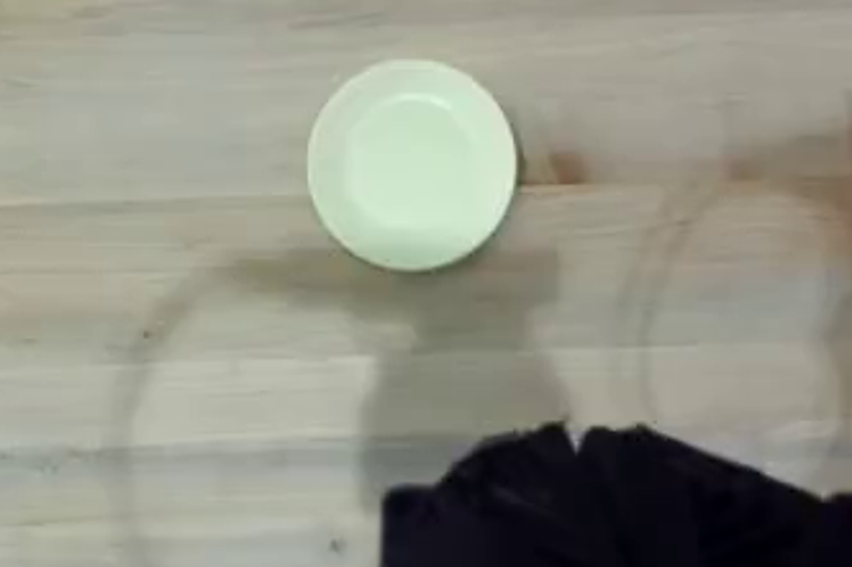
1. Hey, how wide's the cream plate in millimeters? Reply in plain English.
roughly 115 mm
